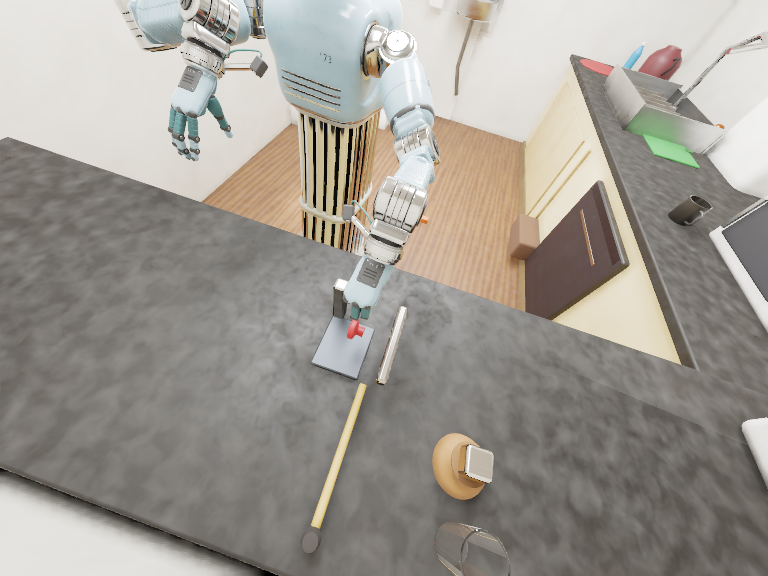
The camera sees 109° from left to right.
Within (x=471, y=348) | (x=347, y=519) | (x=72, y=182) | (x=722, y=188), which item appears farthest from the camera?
(x=722, y=188)

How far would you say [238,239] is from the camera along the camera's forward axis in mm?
764

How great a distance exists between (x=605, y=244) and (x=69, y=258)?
1.907 metres

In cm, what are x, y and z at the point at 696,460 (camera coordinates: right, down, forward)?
(70.8, 39.1, 62.4)

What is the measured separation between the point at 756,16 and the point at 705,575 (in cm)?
360.9

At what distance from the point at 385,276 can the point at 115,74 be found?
179.5 cm

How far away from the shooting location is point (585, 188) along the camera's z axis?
5.496 feet

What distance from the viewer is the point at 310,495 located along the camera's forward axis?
0.480m

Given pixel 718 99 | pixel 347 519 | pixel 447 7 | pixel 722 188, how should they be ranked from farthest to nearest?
1. pixel 447 7
2. pixel 718 99
3. pixel 722 188
4. pixel 347 519

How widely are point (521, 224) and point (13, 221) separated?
2.460m

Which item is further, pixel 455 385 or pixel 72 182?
pixel 72 182

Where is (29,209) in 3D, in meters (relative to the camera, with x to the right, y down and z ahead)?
(-0.916, -0.203, 0.711)

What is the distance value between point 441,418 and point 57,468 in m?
0.669

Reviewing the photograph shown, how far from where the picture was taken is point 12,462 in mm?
444

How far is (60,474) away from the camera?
0.445m

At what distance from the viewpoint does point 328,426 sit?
1.784 feet

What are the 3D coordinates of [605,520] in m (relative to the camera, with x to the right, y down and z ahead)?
(0.427, 0.448, 0.530)

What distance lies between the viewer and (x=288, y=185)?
2.277 metres

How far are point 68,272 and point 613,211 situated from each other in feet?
6.665

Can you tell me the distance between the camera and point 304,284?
2.354 ft

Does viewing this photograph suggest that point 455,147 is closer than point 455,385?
No

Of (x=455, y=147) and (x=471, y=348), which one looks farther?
(x=455, y=147)

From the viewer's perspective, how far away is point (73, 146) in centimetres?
121.8
